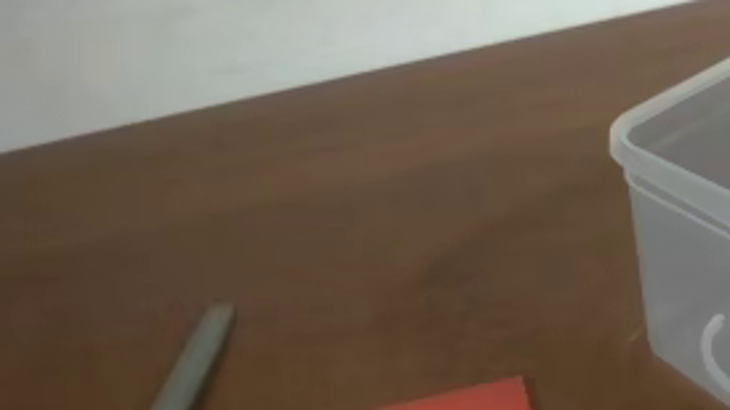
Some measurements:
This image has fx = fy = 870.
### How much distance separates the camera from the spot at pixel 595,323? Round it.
Close to 36 cm.

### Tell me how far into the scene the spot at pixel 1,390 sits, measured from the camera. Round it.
Looks like 40 cm.

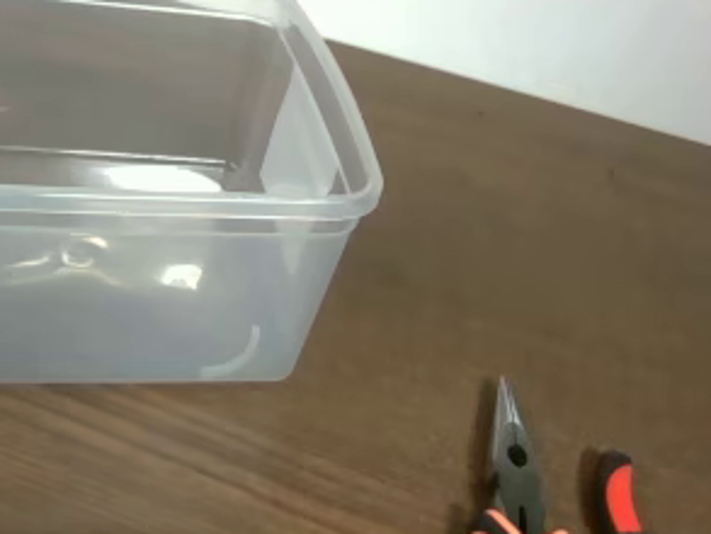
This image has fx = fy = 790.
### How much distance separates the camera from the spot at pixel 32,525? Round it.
Close to 24 cm.

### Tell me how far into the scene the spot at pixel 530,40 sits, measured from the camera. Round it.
Looks like 59 cm.

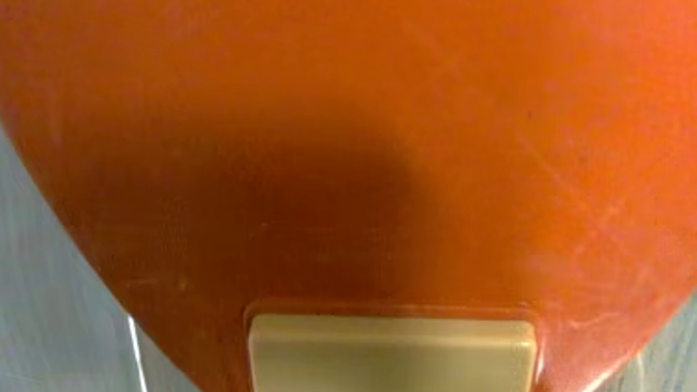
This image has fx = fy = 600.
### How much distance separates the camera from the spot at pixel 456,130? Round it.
Close to 6 cm.

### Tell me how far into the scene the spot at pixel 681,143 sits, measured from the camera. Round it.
Looks like 6 cm.

